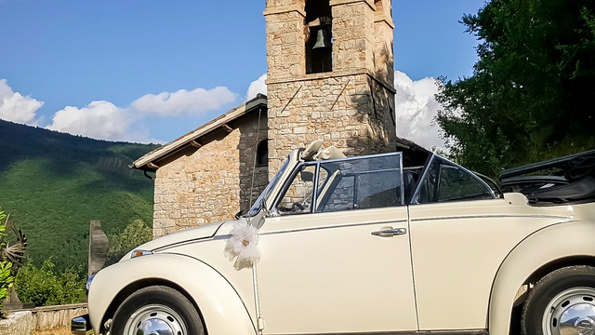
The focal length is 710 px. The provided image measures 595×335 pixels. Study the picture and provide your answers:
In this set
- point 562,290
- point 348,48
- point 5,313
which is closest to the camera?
point 562,290

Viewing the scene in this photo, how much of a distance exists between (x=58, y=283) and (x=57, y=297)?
1263 mm

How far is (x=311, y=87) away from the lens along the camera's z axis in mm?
19661

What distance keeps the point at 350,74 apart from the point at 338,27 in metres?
1.41

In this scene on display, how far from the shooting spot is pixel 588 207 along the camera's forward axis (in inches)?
197

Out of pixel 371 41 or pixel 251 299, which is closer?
pixel 251 299

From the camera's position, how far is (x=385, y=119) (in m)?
20.8

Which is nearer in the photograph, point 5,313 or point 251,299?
point 251,299

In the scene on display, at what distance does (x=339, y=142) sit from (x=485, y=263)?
14541mm

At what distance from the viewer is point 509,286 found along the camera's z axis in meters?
4.86

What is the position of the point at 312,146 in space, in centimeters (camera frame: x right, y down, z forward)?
(13, -18, 590)

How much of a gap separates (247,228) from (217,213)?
16.9 meters

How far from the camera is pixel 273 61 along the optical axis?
20.0 metres

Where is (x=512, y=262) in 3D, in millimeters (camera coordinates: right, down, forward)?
(1466, 648, 4896)

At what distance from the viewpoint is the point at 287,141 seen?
64.8 feet

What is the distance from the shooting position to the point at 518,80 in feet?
43.9

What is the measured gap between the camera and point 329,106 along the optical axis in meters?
19.5

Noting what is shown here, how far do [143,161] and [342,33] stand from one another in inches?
296

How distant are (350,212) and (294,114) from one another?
574 inches

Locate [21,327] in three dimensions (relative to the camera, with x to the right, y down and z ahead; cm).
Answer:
(-348, 201, 885)

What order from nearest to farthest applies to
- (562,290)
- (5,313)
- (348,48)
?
(562,290)
(5,313)
(348,48)

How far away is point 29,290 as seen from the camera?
30.9m

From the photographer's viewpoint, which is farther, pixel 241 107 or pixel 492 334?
pixel 241 107
